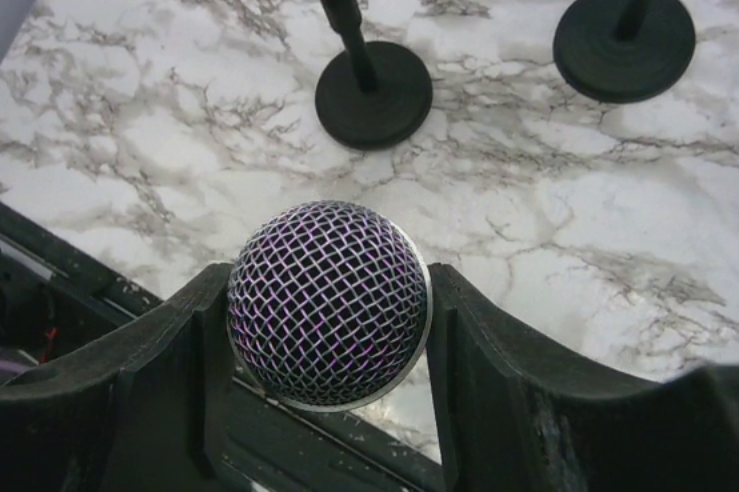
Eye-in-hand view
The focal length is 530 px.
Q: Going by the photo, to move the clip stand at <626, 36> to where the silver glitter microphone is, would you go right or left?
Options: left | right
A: left
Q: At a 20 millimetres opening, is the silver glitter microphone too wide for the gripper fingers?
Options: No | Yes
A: Yes
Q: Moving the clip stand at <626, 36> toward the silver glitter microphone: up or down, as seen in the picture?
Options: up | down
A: down
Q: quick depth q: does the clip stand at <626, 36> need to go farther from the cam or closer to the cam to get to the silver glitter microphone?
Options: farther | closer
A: closer
